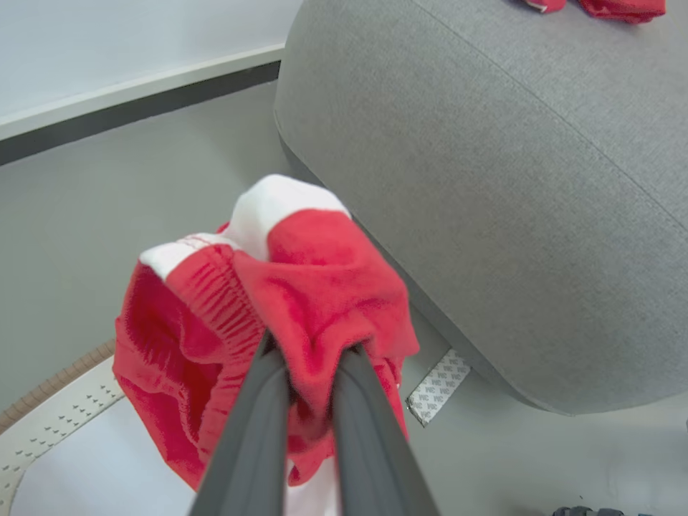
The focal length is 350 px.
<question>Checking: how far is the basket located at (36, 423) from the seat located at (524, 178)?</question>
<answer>44.6 centimeters.</answer>
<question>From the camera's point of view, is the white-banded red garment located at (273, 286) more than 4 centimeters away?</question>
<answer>Yes.</answer>
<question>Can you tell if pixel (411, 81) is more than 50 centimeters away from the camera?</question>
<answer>No.</answer>
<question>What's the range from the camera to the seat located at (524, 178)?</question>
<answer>31.0 centimeters.</answer>
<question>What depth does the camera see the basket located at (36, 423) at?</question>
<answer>23.9 centimeters.</answer>
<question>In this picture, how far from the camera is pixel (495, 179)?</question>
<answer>32.2 centimeters.</answer>
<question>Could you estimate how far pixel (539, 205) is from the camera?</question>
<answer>30.9 centimeters.</answer>
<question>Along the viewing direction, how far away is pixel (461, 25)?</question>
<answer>31.8 centimeters.</answer>
